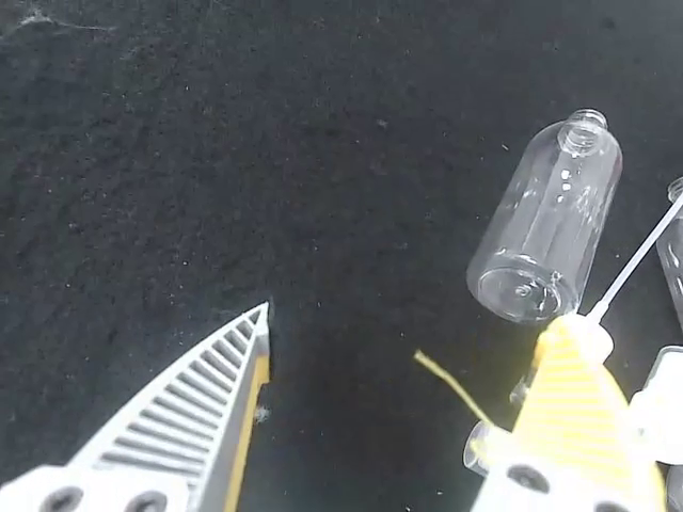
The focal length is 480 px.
I want to know how far the bare bottle located at (x=546, y=224) is from the camera. Measure in centimeters. No need to be exact.
=> 18 centimetres from the camera.
The spot at pixel (x=507, y=352) and the bare bottle located at (x=546, y=224): distance? Measure in centimeters. No need to be exact.
=> 5 centimetres or so.
whats closer to the camera the spot at pixel (x=642, y=107) or the spot at pixel (x=361, y=204)
=> That would be the spot at pixel (x=361, y=204).
Any idea how far the spot at pixel (x=416, y=309) is from the spot at pixel (x=425, y=128)? Measure in centimeters. No need to be exact.
=> Roughly 10 centimetres.
Looking at this photo, what's the depth of the spot at pixel (x=555, y=133)? Measure in centimeters. No need to be exact.
=> Close to 22 centimetres.
